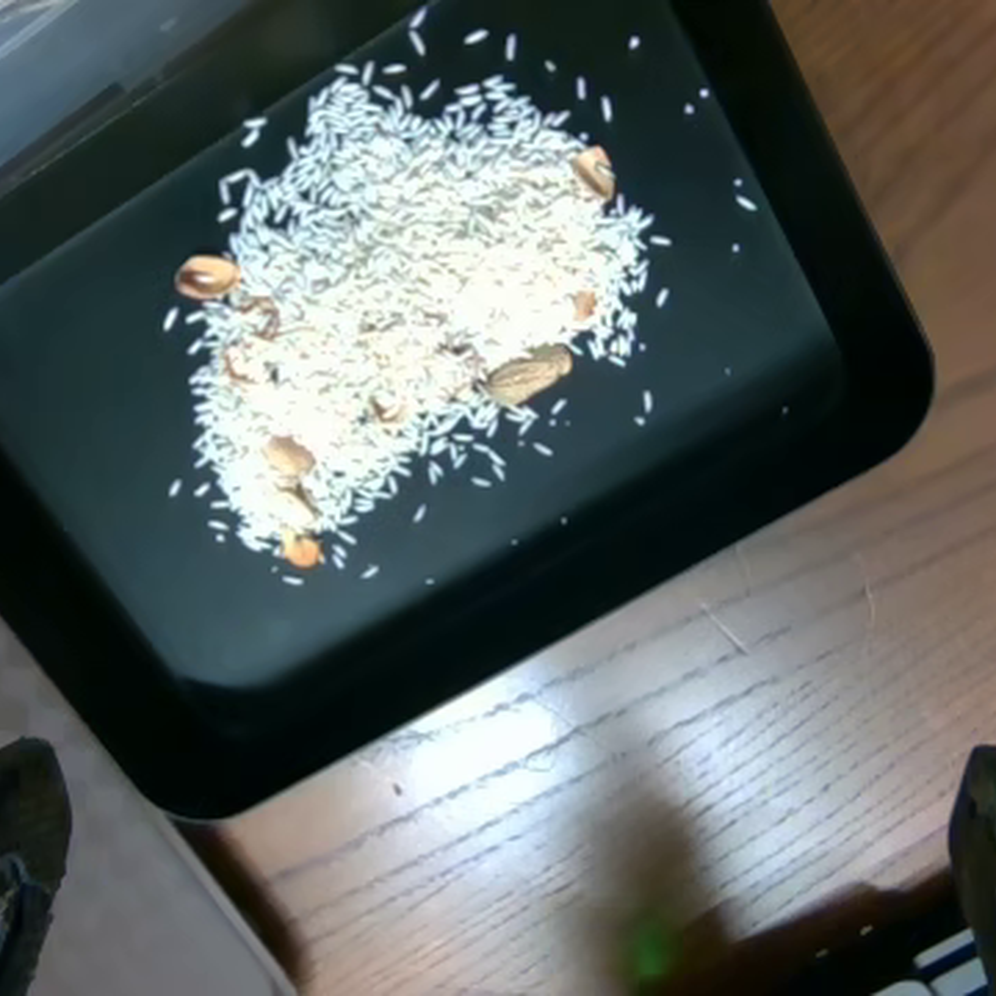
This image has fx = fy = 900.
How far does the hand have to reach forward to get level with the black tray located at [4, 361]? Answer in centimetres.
20.3cm more.

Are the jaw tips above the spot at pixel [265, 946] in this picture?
Yes.

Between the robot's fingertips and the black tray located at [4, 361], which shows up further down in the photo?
In the photo, the robot's fingertips appear further down.

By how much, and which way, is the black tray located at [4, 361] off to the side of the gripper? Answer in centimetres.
About 15.9cm to the left, I think.

